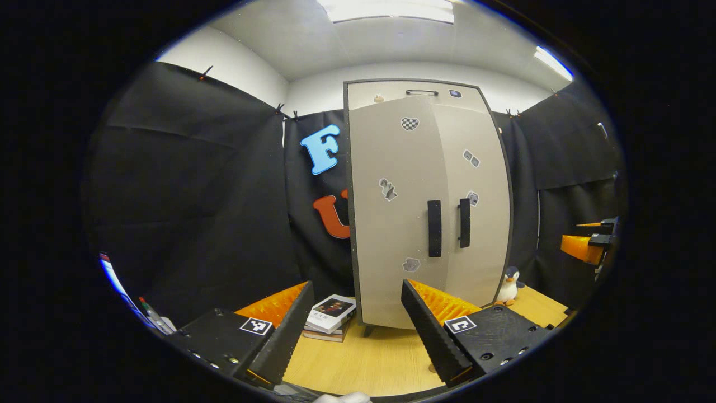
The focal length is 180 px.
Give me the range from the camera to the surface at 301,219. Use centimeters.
Its depth is about 111.8 centimeters.
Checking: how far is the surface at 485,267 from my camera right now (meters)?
The camera is 0.415 meters from the surface at 485,267.
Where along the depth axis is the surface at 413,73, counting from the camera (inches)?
53.7 inches or so.
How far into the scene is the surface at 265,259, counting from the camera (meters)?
The surface at 265,259 sits about 0.852 meters away.
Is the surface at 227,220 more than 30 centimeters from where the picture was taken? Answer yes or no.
yes
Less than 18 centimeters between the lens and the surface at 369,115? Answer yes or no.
no
